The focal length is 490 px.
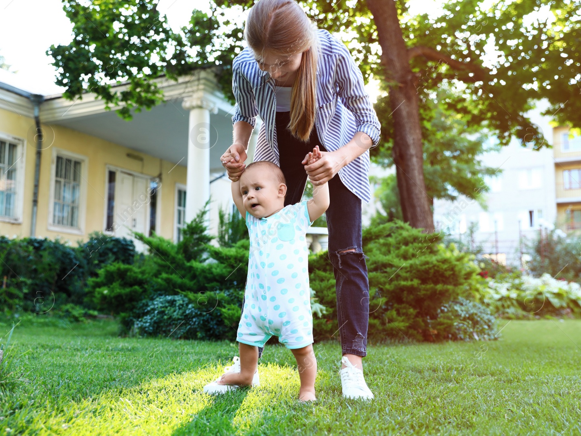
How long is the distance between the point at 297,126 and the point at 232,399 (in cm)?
112

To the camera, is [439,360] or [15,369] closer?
[15,369]

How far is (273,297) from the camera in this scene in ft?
6.03

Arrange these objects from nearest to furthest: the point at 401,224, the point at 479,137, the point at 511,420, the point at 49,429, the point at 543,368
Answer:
the point at 49,429 < the point at 511,420 < the point at 543,368 < the point at 401,224 < the point at 479,137

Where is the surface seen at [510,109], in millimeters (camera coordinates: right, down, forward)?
(3286, -1613, 7352)

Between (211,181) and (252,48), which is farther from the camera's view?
(211,181)

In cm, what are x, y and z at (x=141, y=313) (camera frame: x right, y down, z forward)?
(-142, 91, 467)

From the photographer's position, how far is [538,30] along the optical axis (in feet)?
21.4

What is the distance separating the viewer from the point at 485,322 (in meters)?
5.07

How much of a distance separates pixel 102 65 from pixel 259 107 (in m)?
4.75

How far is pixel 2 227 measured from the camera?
8957mm

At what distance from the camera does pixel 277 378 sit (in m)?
2.30

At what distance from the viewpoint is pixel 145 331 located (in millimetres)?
4448

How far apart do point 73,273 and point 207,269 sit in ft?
12.7

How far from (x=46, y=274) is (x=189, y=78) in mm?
3791

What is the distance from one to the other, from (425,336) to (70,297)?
539 cm

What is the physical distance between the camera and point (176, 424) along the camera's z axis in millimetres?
1532

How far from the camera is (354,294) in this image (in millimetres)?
2114

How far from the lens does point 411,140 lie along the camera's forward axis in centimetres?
612

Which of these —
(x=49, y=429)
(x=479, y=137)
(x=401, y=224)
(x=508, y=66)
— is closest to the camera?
(x=49, y=429)

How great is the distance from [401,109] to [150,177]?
26.2 feet

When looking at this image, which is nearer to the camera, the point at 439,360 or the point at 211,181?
the point at 439,360

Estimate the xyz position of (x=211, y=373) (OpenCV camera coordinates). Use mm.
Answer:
(-383, 755, 2385)
